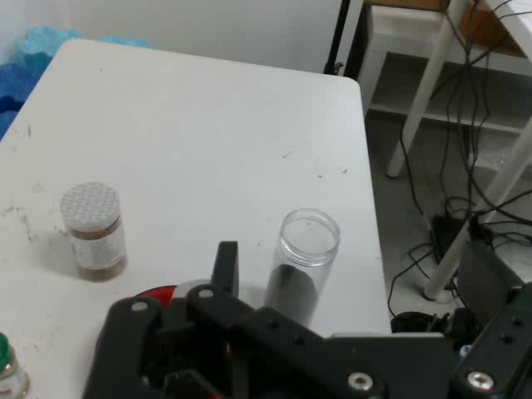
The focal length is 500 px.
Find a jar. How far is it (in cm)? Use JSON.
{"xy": [91, 204], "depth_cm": 58.2}
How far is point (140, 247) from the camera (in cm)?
69.3
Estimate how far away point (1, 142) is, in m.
0.791
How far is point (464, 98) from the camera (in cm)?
159.8
